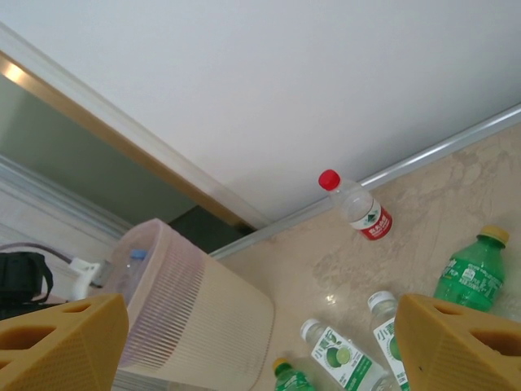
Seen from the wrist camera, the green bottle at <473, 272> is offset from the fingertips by 25.5 centimeters right.
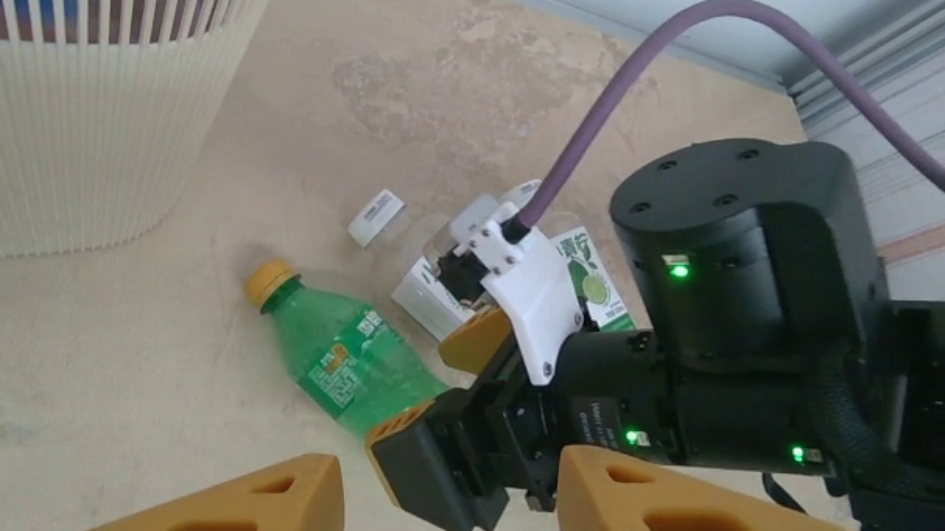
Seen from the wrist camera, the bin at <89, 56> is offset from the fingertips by 11.4 centimeters left.
